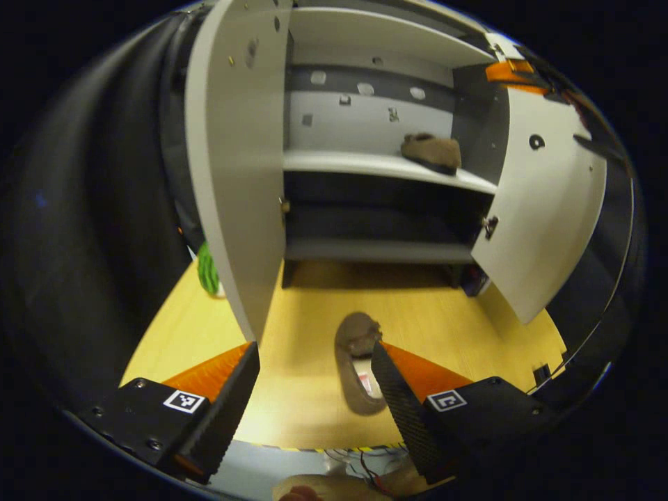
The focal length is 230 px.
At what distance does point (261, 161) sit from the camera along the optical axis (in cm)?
23.3

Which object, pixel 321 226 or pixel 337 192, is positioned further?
pixel 337 192

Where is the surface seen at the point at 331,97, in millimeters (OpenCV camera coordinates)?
(6, -484, 485)

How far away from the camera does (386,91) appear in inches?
18.51

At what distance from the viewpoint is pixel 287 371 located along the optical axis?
1.098 feet

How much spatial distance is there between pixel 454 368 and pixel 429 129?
712 millimetres

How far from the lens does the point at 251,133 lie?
184 millimetres

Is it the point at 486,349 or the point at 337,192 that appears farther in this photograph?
the point at 337,192

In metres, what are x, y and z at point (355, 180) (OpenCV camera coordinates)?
(0.066, -0.230, 0.617)

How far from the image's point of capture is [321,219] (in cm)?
57.0

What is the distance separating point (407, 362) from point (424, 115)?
70.9 cm

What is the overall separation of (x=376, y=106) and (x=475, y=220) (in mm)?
440

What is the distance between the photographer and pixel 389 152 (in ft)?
1.957

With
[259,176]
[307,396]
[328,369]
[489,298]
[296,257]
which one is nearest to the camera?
[259,176]

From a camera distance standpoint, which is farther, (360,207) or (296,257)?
(360,207)

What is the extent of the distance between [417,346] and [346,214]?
41.5 centimetres

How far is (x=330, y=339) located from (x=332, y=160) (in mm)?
384

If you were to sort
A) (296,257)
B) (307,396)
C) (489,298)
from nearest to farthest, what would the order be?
(307,396), (296,257), (489,298)

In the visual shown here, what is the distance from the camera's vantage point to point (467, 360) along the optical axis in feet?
1.165

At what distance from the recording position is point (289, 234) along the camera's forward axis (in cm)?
50.0

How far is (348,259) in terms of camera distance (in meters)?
0.454

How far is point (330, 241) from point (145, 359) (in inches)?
20.16

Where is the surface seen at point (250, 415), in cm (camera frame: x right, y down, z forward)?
(-12.8, 30.5, 24.8)
